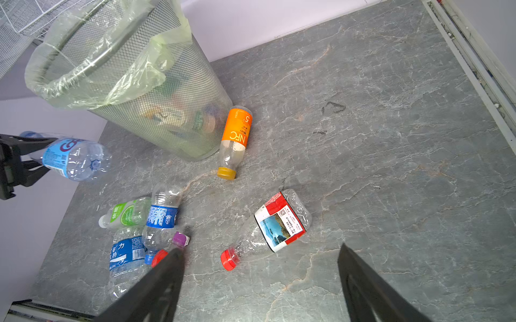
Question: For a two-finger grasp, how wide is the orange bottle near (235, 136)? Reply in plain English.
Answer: The orange bottle near (235, 136): about 5.5 cm.

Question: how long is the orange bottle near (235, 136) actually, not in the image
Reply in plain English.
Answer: Approximately 15.9 cm.

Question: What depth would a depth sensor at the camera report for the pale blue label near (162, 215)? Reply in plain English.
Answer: It's roughly 38.8 cm from the lens.

